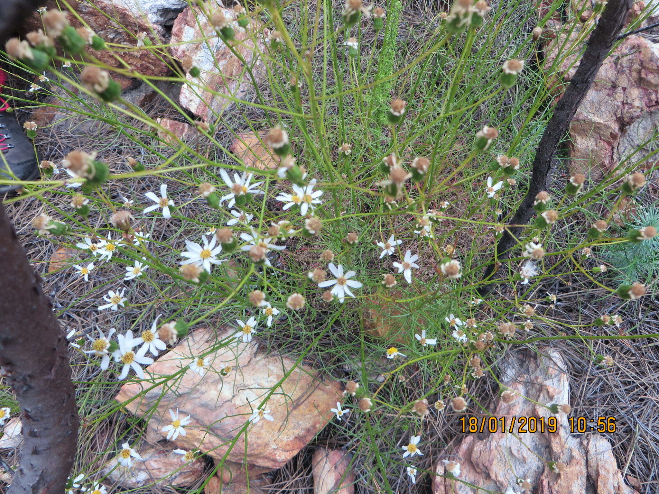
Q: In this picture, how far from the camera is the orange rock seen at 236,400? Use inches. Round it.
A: 18 inches
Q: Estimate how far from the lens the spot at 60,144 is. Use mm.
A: 644 millimeters
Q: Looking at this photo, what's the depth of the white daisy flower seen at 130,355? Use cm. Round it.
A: 39 centimeters
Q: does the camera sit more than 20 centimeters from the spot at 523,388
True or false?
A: true
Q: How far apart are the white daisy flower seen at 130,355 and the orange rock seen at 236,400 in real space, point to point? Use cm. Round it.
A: 13 centimeters
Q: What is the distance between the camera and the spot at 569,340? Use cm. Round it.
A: 51 centimeters
